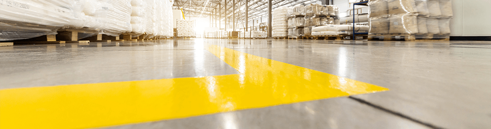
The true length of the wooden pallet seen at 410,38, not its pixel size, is 1.35 meters.
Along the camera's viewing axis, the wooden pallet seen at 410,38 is 4.33 meters out.
